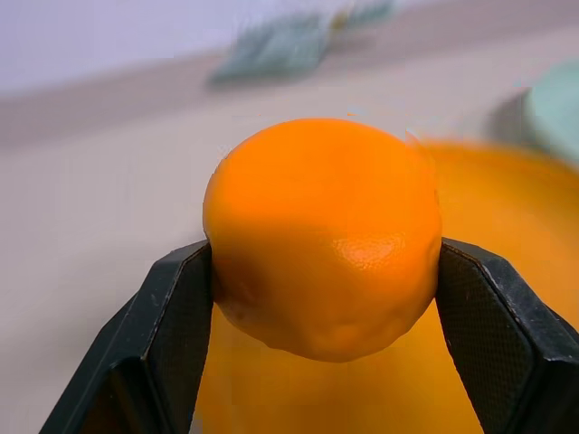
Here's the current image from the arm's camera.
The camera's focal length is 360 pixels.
So how far is the spot at [129, 317] from the spot at [260, 214] in m? Reply in plain English.
That's roughly 0.034 m.
So how far is the spot at [215, 73] from the spot at [265, 256] in m? Reply in plain English.
That's roughly 0.400 m.
So how far is the spot at [332, 212] from the spot at [315, 136] in m? Reply in plain English.
That's roughly 0.027 m.
Please report the distance between the lens and the spot at [215, 73]. (Unit: m) Reply in plain English.
That's 0.425 m.
How far is the spot at [265, 256] from me, looking through this camera in m? Reply in plain English.
Estimated at 0.079 m.
